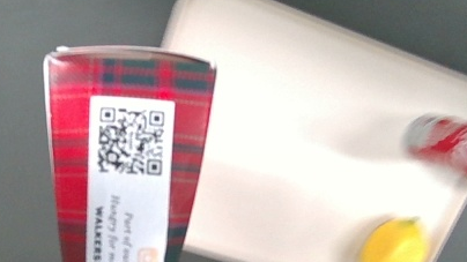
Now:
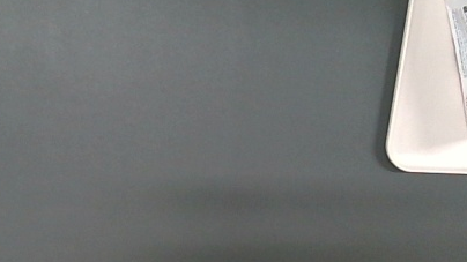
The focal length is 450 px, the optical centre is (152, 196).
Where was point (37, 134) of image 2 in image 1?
out of view
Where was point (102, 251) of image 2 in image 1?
out of view
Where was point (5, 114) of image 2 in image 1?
out of view
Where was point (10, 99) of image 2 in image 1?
out of view
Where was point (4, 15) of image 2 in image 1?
out of view
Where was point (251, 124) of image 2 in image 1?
out of view
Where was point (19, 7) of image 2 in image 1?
out of view
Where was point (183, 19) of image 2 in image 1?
out of view
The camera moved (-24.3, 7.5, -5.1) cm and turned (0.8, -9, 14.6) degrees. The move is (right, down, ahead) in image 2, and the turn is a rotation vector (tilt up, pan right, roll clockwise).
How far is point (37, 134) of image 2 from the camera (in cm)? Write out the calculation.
In image 1: out of view, so can't triangulate
Estimated depth ≈ 53.1 cm
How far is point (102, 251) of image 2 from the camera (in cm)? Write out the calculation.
In image 1: out of view, so can't triangulate
Estimated depth ≈ 56.7 cm
